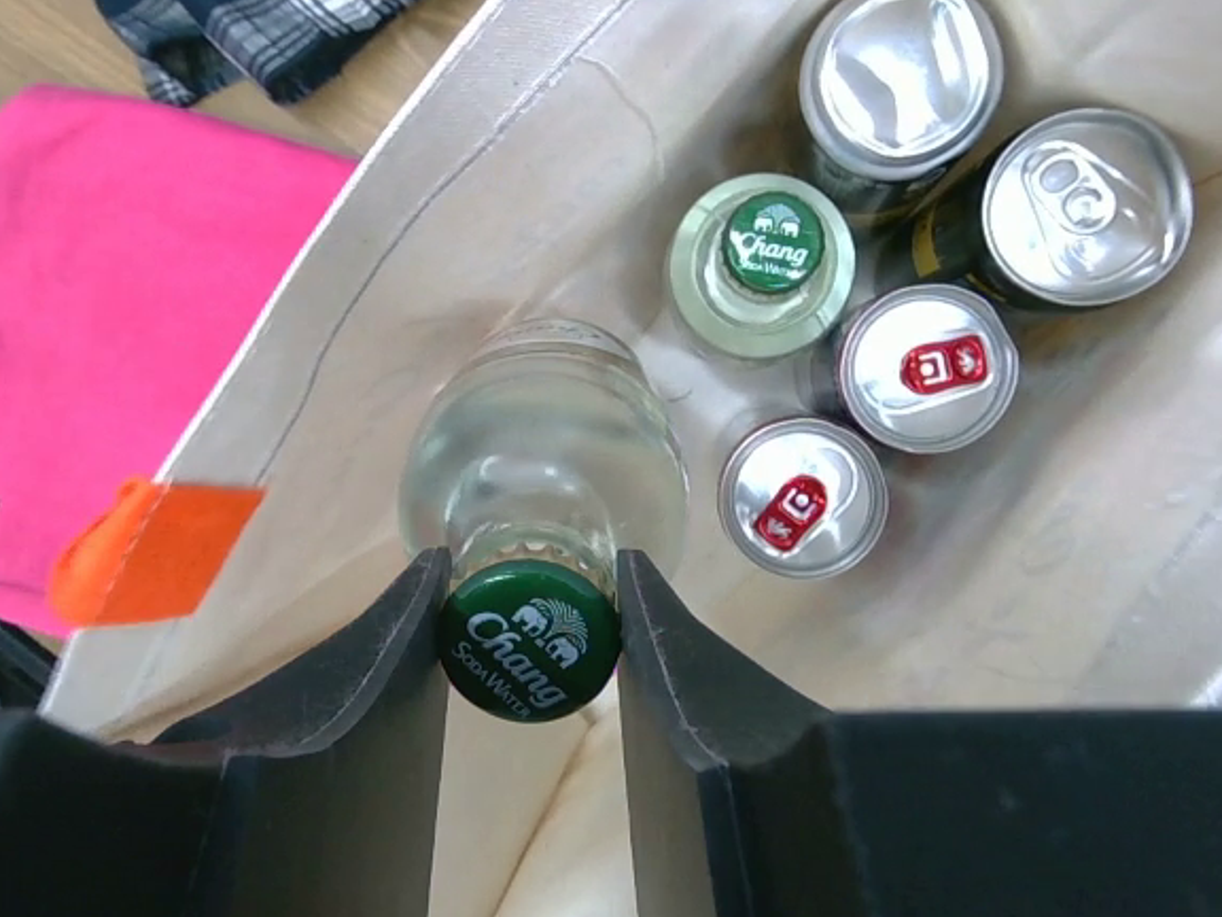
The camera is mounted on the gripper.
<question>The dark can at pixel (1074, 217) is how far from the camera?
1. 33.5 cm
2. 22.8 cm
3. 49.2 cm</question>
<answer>2</answer>
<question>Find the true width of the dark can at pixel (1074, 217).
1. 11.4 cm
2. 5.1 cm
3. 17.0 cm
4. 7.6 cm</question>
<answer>2</answer>
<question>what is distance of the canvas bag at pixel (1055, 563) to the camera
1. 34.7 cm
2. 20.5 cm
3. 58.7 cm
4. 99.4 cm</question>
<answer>2</answer>
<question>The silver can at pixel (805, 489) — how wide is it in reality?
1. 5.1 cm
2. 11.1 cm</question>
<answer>1</answer>
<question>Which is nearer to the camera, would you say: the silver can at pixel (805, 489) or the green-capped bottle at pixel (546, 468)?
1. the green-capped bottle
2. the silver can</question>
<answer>1</answer>
